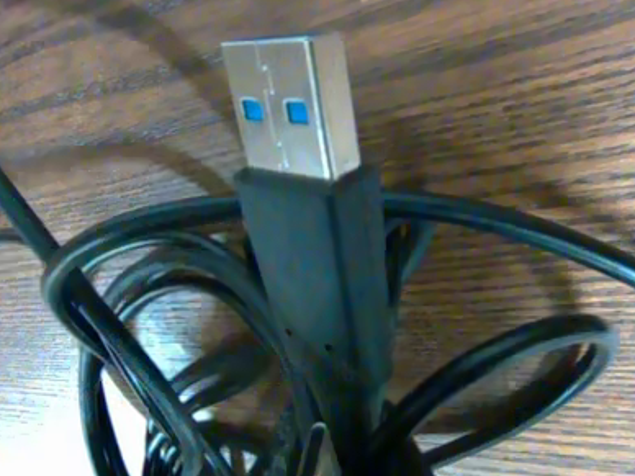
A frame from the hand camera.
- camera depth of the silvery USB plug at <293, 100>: 0.068 m
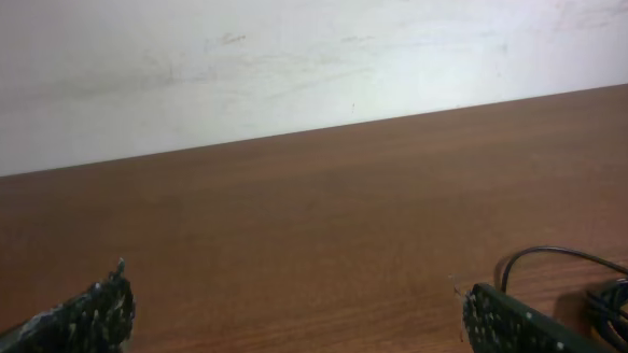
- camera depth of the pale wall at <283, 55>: 0.562 m
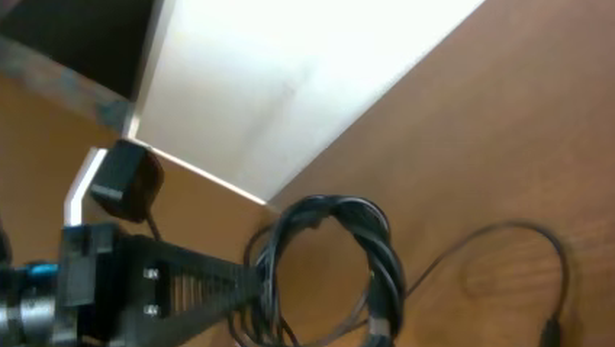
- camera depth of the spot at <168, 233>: 1.064 m
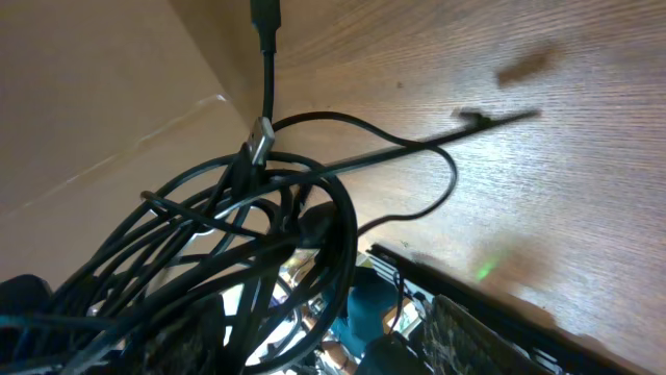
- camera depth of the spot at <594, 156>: 0.194 m
